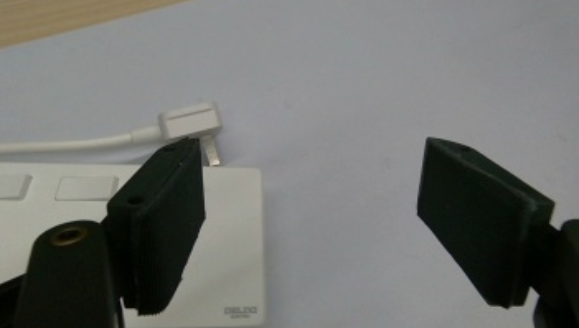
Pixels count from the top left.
Query: Camera distance of the white power strip at (211, 266) (cm)?
Result: About 17.5cm
Query: Compute the depth of pixel (512, 243) in camera coordinates. (Unit: cm)
Result: About 7.3cm
Query: How far away from the viewer does pixel (507, 289) sit (cm)?
Result: About 7.5cm
Query: Estimate the camera's range to pixel (45, 122). (Unit: cm)
Result: About 23.6cm
